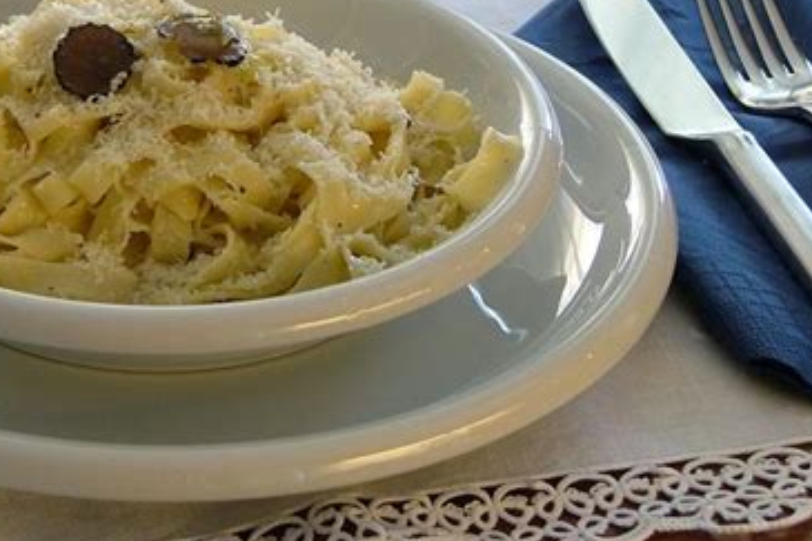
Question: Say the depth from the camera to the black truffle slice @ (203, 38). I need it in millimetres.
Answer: Approximately 587 millimetres.

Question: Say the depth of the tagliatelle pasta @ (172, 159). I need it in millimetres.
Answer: Approximately 580 millimetres.

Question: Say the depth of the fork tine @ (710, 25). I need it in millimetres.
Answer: Approximately 722 millimetres.

